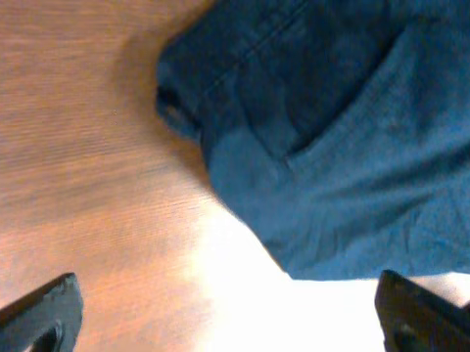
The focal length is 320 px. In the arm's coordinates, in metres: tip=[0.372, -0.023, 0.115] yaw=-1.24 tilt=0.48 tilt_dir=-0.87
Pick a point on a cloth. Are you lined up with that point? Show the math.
Cloth: pixel (354, 104)
Where the gripper would land: (144, 175)
Gap right in the picture ≈ 0.122 m
Gap up in the picture ≈ 0.047 m
Picture right, in the arm's axes = (cos(yaw), sin(yaw)) = (cos(-1.24), sin(-1.24)) = (0.325, -0.946)
Picture up, in the arm's axes = (-sin(yaw), cos(yaw)) = (0.946, 0.325)
Move = gap right × picture right + gap up × picture up = 0.122 × (0.325, -0.946) + 0.047 × (0.946, 0.325) = (0.084, -0.100) m
Target = tip + move = (0.372, -0.023) + (0.084, -0.100) = (0.456, -0.123) m
Length of the move = √(0.084² + (-0.100)²) = 0.131 m
Lined up (within 0.02 m)? 0.131 ≥ 0.02, so no
